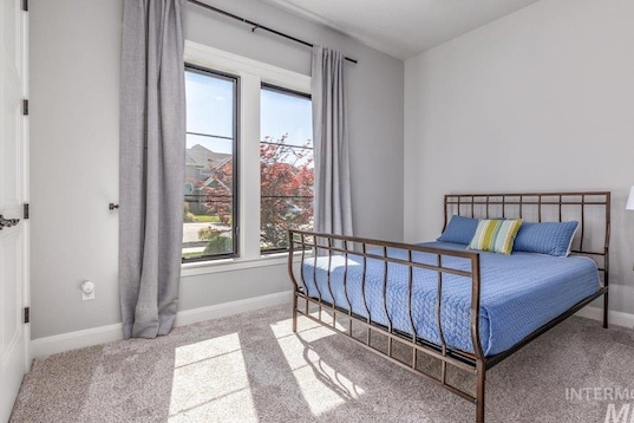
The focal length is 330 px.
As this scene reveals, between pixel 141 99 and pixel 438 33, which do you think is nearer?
pixel 141 99

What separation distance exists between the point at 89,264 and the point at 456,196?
3.47 meters

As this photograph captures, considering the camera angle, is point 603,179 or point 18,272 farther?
point 603,179

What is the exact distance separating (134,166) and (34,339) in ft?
4.11

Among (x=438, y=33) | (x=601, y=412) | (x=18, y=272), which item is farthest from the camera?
(x=438, y=33)

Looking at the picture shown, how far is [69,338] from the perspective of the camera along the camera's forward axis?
7.57 feet

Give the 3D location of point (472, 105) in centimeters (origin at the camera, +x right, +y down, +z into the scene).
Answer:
(174, -118, 359)

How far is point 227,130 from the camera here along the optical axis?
3.04 m

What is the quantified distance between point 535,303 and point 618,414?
0.60 metres

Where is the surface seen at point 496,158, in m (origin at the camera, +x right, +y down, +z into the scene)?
(1.90, -0.56, 3.40)

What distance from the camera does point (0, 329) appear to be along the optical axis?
1.48 m

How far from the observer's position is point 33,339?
220 centimetres

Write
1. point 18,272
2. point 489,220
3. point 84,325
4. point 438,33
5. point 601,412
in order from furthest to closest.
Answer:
point 438,33 > point 489,220 > point 84,325 > point 18,272 > point 601,412

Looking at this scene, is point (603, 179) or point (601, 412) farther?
point (603, 179)

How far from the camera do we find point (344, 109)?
142 inches

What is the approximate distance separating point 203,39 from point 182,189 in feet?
4.20

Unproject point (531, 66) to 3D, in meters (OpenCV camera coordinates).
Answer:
(2.11, -1.42, 3.12)

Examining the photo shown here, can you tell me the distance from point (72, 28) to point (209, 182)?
136 centimetres

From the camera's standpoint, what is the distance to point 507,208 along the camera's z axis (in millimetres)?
3343

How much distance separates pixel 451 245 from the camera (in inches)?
126

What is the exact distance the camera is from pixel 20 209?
77.3 inches

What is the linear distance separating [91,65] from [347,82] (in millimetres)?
2412

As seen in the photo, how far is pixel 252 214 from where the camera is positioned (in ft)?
10.2
